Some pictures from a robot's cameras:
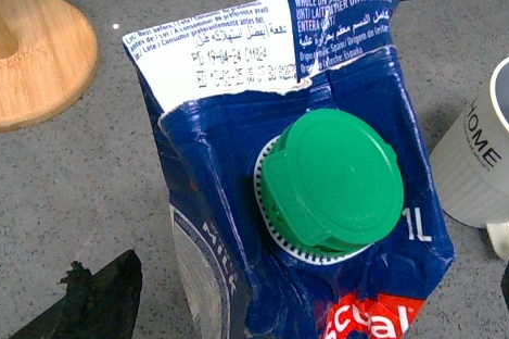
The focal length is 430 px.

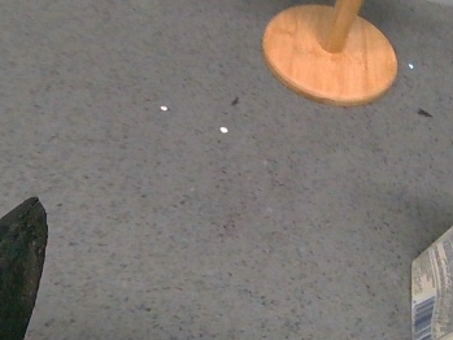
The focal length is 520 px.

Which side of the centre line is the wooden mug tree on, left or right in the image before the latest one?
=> left
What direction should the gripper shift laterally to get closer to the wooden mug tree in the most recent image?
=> right
